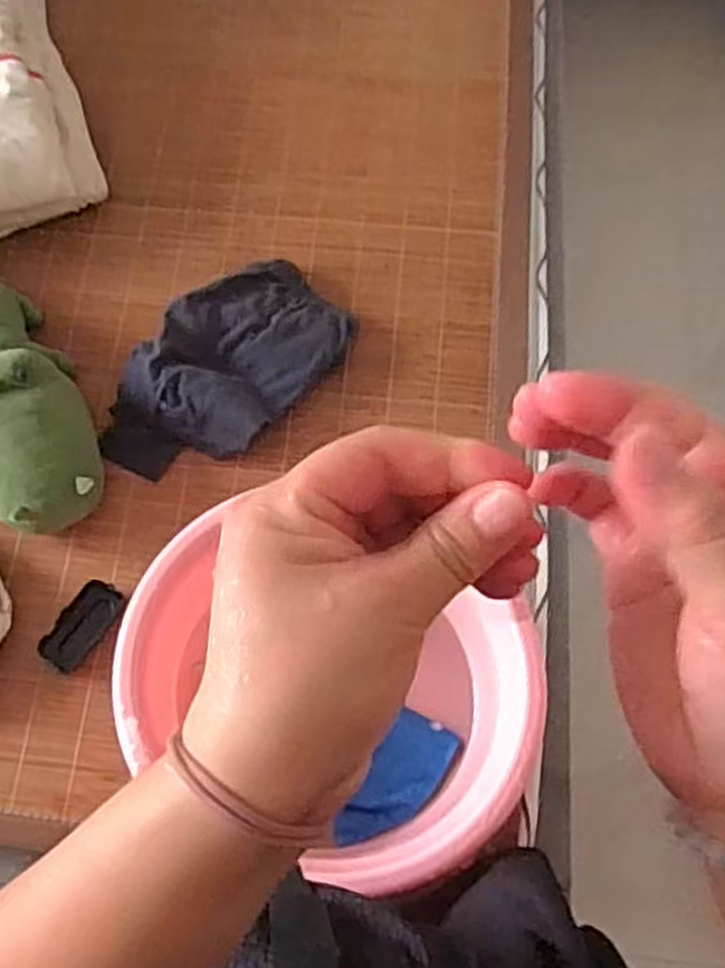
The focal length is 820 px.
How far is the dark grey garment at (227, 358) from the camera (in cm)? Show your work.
Edges: (111, 464), (307, 278)
Physical span ≈ 34.0 cm
Span in the image = √((307 − 111)² + (464 − 278)²) = 270 px
Distance = focal length × physical span ÷ span in the image = 820 × 34.0 ÷ 270 = 103.3 cm
